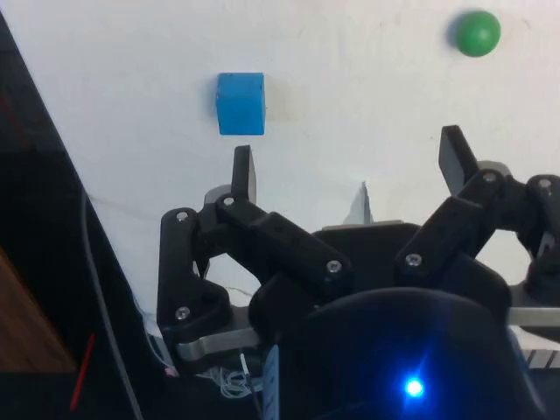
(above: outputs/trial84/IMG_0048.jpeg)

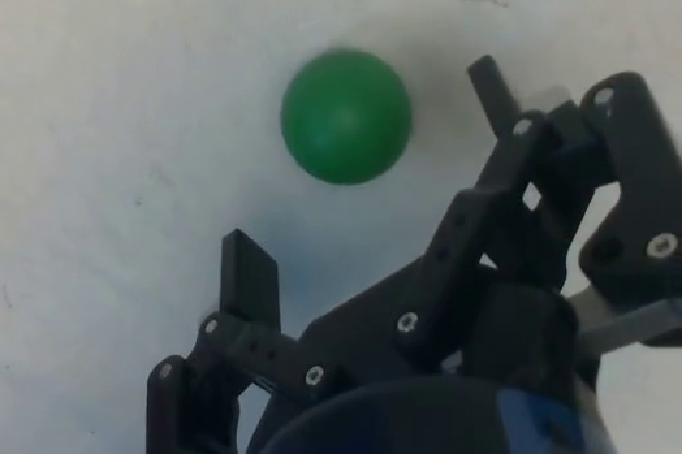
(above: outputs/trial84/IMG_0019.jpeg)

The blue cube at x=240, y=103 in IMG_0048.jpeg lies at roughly 557 millimetres from the camera.
